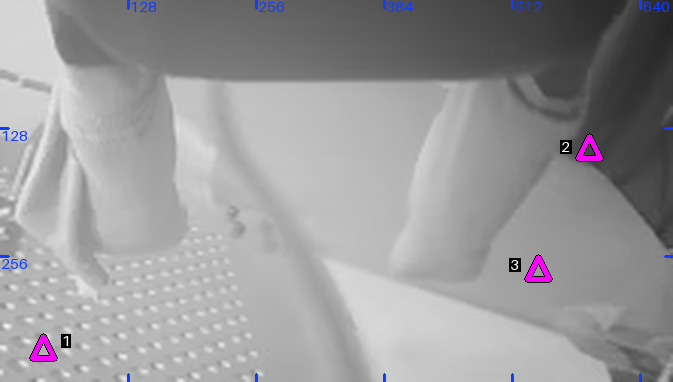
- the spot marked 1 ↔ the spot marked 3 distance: 59.3 cm
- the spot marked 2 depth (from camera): 126.8 cm
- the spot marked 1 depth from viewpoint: 44.1 cm
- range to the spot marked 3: 92.8 cm
